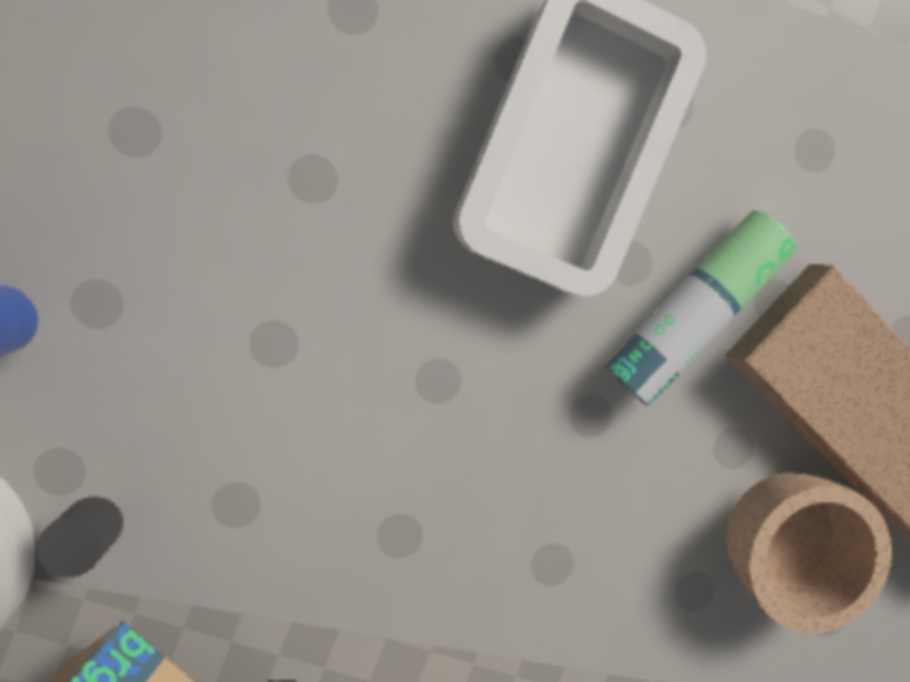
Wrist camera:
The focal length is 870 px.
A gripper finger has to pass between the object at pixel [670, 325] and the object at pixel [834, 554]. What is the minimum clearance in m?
0.046
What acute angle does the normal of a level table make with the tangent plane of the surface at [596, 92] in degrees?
90
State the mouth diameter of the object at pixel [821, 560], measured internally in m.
0.036
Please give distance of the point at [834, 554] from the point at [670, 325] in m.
0.098
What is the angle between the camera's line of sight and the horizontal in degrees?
82
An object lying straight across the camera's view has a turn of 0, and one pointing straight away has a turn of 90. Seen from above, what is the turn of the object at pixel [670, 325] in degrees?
46
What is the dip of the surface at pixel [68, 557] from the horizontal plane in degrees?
0
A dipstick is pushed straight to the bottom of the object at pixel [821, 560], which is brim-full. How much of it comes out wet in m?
0.023
